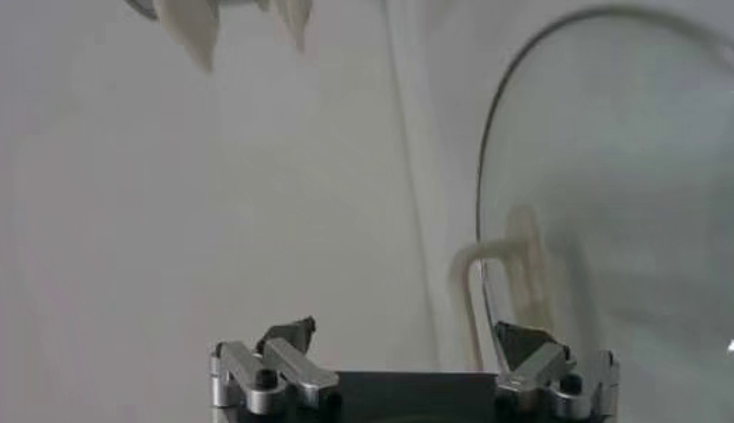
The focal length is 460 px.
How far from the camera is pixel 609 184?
0.682ft

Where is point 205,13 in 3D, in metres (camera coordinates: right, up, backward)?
(-0.090, 0.111, -0.263)

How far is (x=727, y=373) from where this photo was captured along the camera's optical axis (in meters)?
0.16

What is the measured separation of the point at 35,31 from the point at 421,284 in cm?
58.5

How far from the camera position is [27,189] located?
0.59m

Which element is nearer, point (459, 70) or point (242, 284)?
point (459, 70)

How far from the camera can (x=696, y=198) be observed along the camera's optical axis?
162 mm

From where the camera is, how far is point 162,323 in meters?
0.60

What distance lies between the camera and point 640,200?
190 millimetres

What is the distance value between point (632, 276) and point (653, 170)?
2.01 inches

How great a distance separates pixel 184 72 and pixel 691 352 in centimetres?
60.9

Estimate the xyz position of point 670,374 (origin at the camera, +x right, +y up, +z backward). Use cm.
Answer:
(13.0, -7.0, -18.9)

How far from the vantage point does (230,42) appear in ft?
1.99

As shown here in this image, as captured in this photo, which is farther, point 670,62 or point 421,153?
point 421,153

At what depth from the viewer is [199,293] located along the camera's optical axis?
1.966 ft

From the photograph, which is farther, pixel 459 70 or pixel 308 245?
pixel 308 245

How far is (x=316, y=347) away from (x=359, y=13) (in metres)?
0.44
